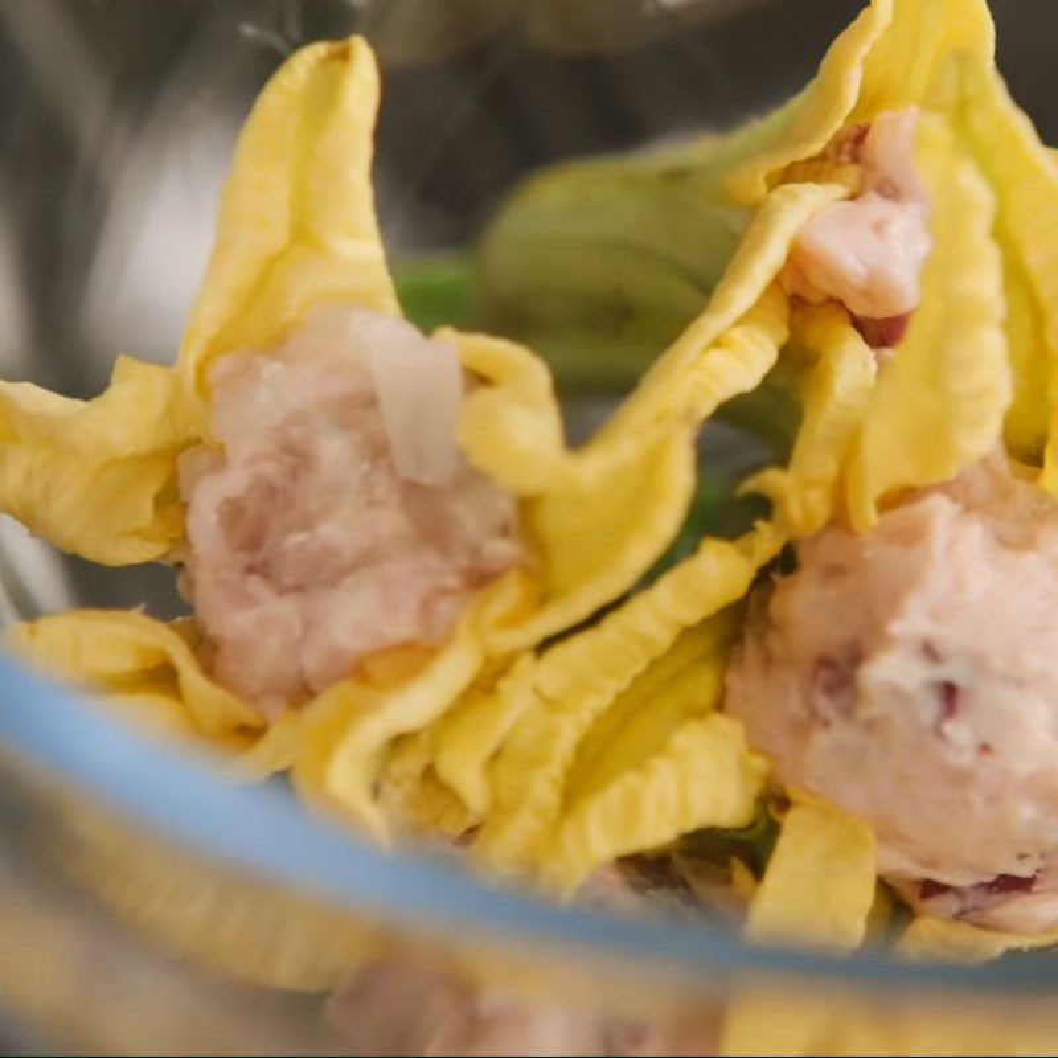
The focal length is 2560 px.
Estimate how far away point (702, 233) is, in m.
0.322
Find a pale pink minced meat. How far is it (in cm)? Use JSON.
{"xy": [335, 505], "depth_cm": 26.2}
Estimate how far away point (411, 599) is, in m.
0.256
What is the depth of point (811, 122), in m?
0.292
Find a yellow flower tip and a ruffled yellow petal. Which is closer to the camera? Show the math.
Yellow flower tip: at (295, 212), depth ≈ 27.5 cm
Ruffled yellow petal: at (939, 349), depth ≈ 24.3 cm
Comparison: 24.3 < 27.5
Answer: ruffled yellow petal
